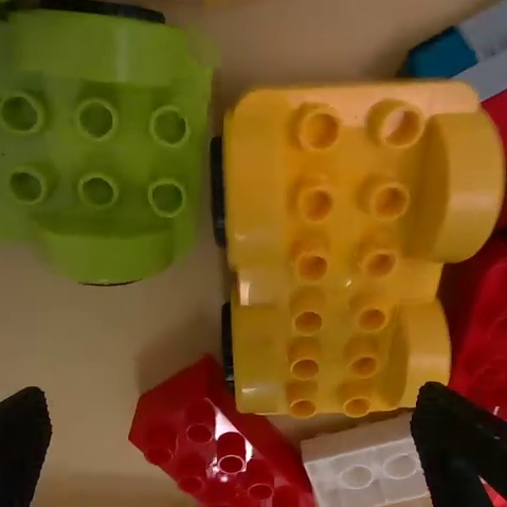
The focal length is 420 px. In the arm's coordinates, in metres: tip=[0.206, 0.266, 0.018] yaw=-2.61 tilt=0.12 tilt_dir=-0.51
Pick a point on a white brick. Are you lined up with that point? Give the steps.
White brick: pixel (368, 466)
Spot straight below the gripper: (235, 371)
Error right in the image: about 0.046 m
Error up in the image: about -0.054 m
Image right, in the arm's axes = (cos(yaw), sin(yaw)) = (cos(-2.61), sin(-2.61)) = (-0.862, -0.507)
Image up, in the arm's axes = (-sin(yaw), cos(yaw)) = (0.507, -0.862)
Move = error right * image right + error up * image up = 0.046 * (-0.862, -0.507) + (-0.054) * (0.507, -0.862) = (-0.067, 0.023) m
Target = tip + move = (0.206, 0.266) + (-0.067, 0.023) = (0.139, 0.289) m
Distance to move = sqrt((-0.067)^2 + 0.023^2) = 0.071 m
Lined up (within 0.02 m)? 0.071 >= 0.02, so no
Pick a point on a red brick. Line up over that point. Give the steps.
Red brick: pixel (221, 438)
Spot straight below the gripper: (235, 371)
Error right in the image: about -0.005 m
Error up in the image: about -0.038 m
Image right, in the arm's axes = (cos(yaw), sin(yaw)) = (cos(-2.61), sin(-2.61)) = (-0.862, -0.507)
Image up, in the arm's axes = (-sin(yaw), cos(yaw)) = (0.507, -0.862)
Move = error right * image right + error up * image up = -0.005 * (-0.862, -0.507) + (-0.038) * (0.507, -0.862) = (-0.015, 0.035) m
Target = tip + move = (0.206, 0.266) + (-0.015, 0.035) = (0.191, 0.301) m
Distance to move = sqrt((-0.015)^2 + 0.035^2) = 0.038 m
Lined up already (within 0.02 m)? 0.038 >= 0.02, so no
